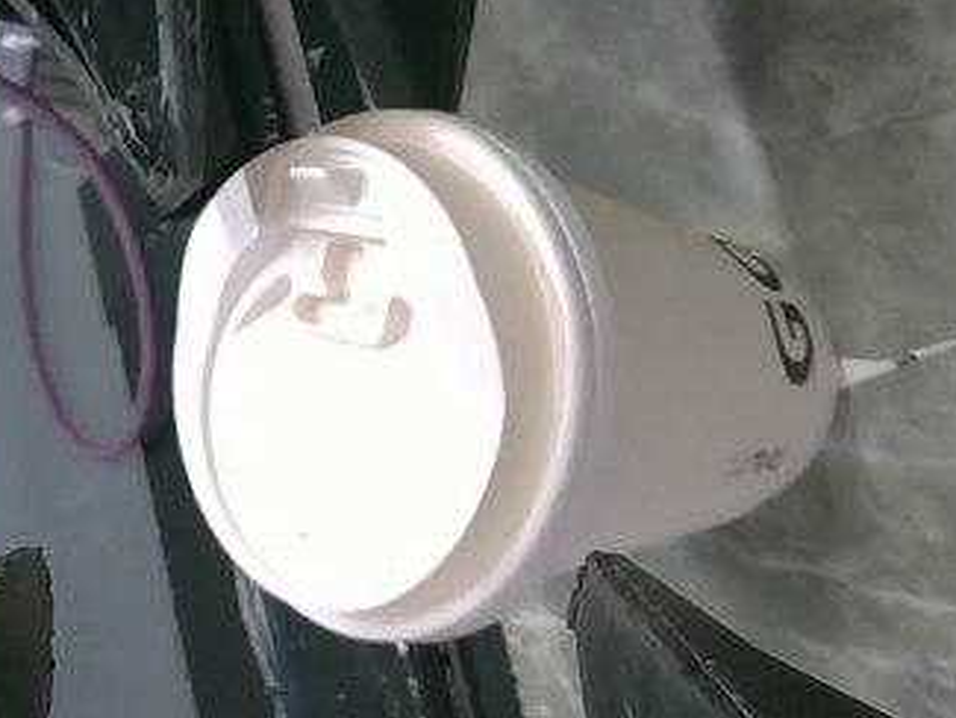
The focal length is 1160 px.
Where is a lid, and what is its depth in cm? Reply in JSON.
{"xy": [339, 378], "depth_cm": 19.1}
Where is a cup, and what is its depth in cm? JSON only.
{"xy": [463, 378], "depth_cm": 17.1}
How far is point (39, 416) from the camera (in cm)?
53.1
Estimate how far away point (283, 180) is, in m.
0.190
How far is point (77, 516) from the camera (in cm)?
50.5
